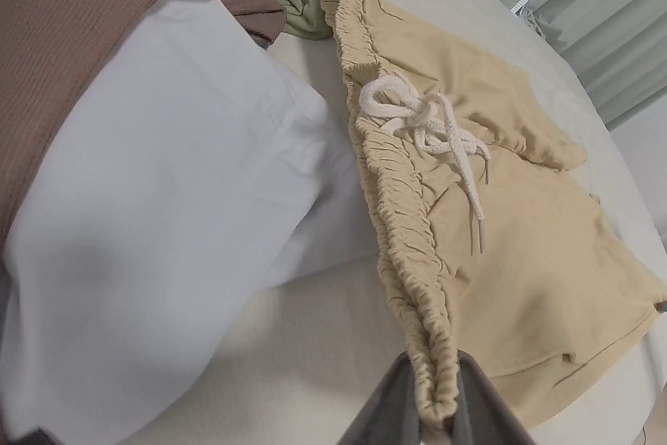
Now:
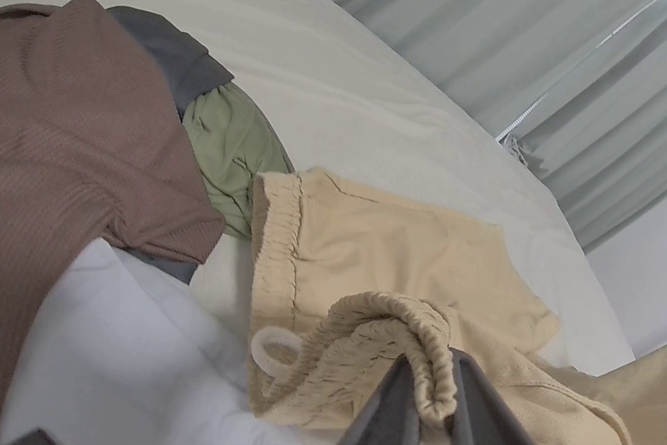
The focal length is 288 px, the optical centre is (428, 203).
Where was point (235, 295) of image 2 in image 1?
[301, 71]
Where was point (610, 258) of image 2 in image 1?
[631, 138]
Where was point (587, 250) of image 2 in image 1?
[605, 125]
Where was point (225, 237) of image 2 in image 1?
[286, 31]
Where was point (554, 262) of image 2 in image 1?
[577, 119]
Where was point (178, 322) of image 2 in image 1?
[265, 56]
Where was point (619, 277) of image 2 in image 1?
[639, 157]
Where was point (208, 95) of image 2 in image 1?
out of view
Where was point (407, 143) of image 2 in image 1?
out of view
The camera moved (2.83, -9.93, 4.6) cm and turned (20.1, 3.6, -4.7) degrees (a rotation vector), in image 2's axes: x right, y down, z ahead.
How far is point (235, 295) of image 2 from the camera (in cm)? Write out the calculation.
Same point in image 1: (301, 71)
Lens distortion: too large to triangulate
Estimated depth ≈ 17.0 cm
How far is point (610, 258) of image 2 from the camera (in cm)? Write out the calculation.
Same point in image 1: (631, 138)
Lens distortion: too large to triangulate
Estimated depth ≈ 196.7 cm
